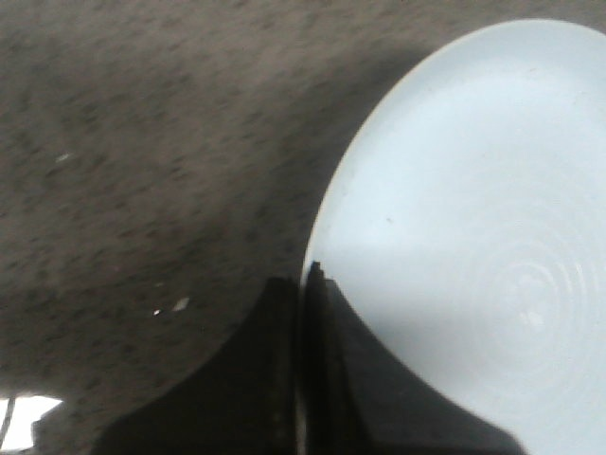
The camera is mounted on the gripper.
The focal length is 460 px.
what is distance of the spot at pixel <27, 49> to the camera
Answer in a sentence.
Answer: From the lens, the spot at pixel <27, 49> is about 159 mm away.
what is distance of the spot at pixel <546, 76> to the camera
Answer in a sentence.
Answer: From the lens, the spot at pixel <546, 76> is about 169 mm away.
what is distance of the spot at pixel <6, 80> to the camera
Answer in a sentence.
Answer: From the lens, the spot at pixel <6, 80> is about 155 mm away.
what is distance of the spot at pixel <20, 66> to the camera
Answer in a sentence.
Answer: From the lens, the spot at pixel <20, 66> is about 157 mm away.
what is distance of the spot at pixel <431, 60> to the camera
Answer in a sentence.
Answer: From the lens, the spot at pixel <431, 60> is about 153 mm away.
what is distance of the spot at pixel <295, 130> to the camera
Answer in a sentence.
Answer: From the lens, the spot at pixel <295, 130> is about 186 mm away.
